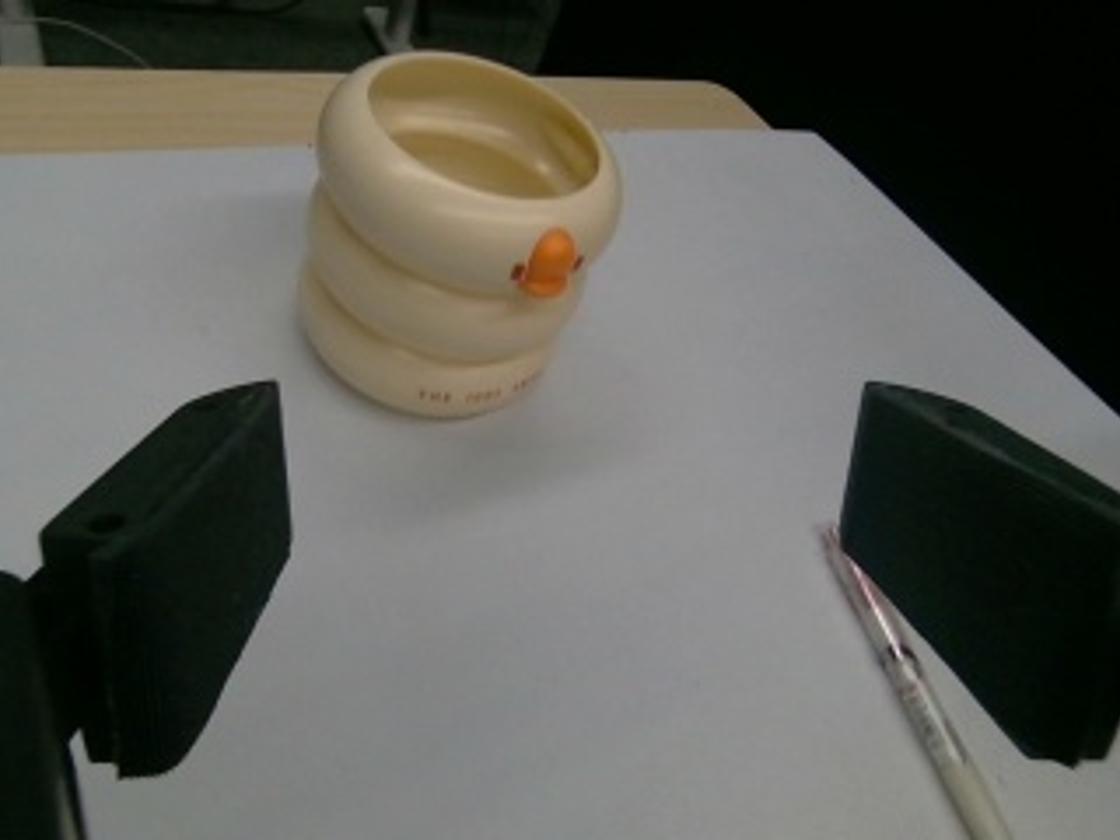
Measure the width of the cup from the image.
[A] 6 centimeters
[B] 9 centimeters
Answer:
B
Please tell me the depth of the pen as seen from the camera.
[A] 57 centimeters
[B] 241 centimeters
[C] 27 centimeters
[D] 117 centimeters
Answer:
C
